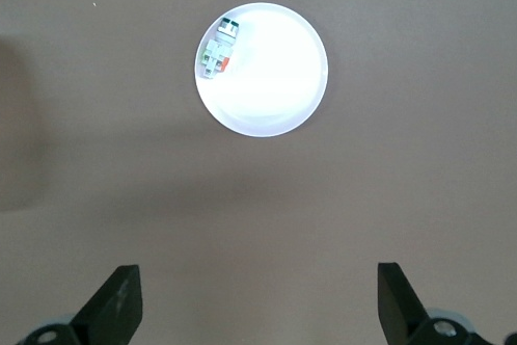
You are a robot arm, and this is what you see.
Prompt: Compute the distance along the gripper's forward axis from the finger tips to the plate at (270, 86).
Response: About 0.423 m

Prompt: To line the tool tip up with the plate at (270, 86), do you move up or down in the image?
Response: Up

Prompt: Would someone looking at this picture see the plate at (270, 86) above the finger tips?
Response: Yes

